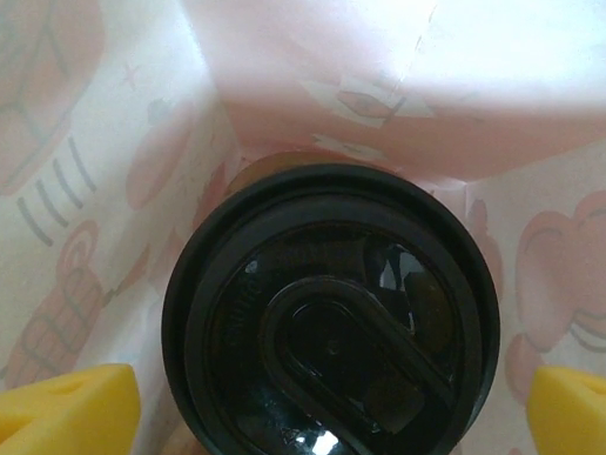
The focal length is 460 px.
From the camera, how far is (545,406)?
0.282 ft

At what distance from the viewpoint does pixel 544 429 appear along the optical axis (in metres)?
0.087

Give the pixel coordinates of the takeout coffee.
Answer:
(330, 335)

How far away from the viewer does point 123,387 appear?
9.1 centimetres

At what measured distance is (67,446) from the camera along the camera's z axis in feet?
0.239

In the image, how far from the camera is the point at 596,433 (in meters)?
0.070

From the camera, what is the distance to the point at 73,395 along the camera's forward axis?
0.253 ft

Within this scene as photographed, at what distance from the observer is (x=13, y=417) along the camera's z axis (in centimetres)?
7.3

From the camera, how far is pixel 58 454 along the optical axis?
7.1cm
